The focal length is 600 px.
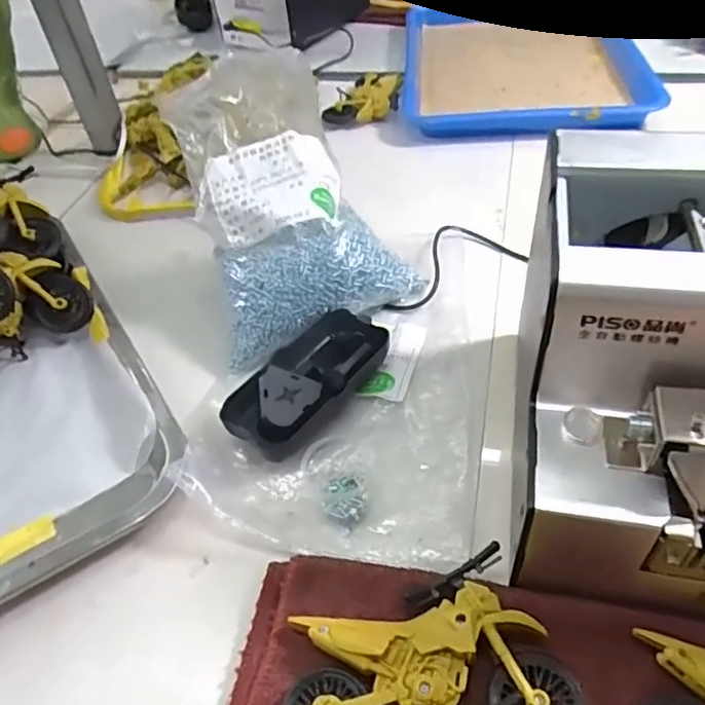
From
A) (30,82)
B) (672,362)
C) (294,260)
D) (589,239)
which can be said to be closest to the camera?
(672,362)

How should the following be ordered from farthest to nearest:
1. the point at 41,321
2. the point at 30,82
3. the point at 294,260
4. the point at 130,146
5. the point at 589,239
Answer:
the point at 30,82, the point at 130,146, the point at 41,321, the point at 294,260, the point at 589,239

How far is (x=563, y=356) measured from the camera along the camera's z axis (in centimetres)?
26.4

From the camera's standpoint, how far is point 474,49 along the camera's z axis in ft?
2.375

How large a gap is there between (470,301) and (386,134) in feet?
0.878

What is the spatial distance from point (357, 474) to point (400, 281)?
0.495 ft

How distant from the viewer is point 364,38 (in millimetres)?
791

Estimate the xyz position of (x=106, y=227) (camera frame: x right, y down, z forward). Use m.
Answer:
(-0.212, -0.108, 0.518)

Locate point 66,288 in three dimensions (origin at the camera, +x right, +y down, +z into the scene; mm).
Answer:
(-206, -46, 433)

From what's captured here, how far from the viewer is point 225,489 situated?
33.4cm

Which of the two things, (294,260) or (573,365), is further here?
(294,260)

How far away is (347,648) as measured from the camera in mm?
257

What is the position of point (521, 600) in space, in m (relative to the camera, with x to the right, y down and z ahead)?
(0.076, 0.112, 0.271)

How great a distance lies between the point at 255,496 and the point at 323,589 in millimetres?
68

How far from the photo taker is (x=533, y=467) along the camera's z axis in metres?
0.244

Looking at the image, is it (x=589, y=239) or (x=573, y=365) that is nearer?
(x=573, y=365)

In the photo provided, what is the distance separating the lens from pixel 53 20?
21.45 inches

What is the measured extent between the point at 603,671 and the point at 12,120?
703mm

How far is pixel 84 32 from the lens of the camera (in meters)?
0.567

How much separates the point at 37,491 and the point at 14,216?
219 mm

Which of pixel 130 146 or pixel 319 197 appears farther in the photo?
pixel 130 146

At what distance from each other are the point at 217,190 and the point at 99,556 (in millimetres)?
234

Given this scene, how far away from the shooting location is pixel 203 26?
2.810 ft
